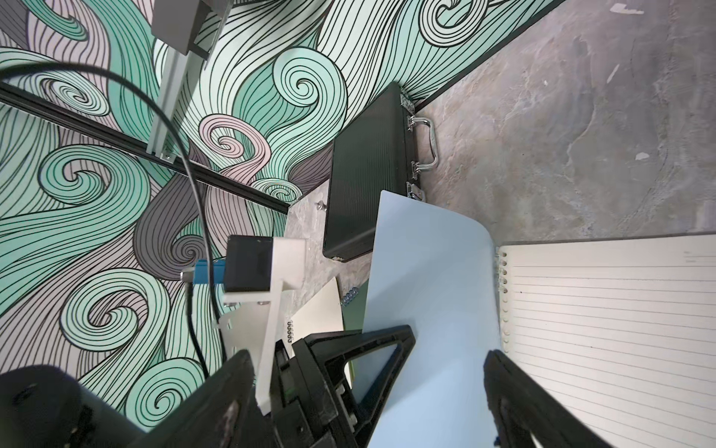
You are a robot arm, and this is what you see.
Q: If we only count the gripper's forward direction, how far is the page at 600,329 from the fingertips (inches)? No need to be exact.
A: 4 in
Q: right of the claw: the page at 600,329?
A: Yes
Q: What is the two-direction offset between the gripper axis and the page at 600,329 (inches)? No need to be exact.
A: Right 8 in, then down 4 in
